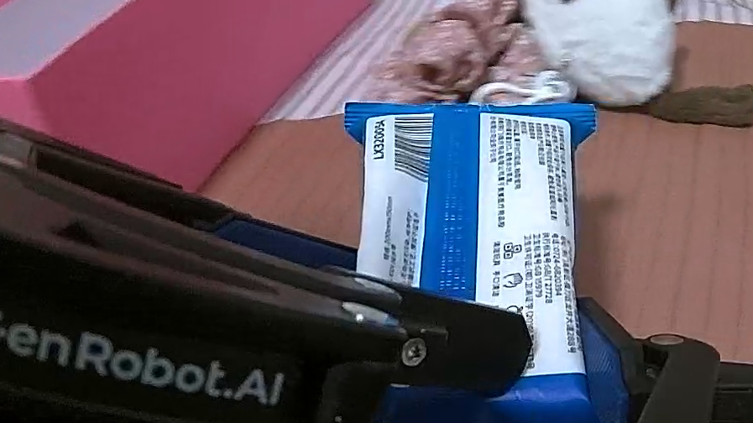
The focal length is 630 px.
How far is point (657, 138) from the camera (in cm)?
29.8
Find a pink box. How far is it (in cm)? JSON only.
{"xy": [150, 39], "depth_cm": 26.4}
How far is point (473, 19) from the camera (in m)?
0.31
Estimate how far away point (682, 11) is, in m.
0.40
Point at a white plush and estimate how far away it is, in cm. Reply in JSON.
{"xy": [612, 39], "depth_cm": 29.2}
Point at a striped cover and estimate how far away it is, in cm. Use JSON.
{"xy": [342, 74], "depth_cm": 38.2}
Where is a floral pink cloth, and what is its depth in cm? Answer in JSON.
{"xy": [473, 43], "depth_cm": 30.0}
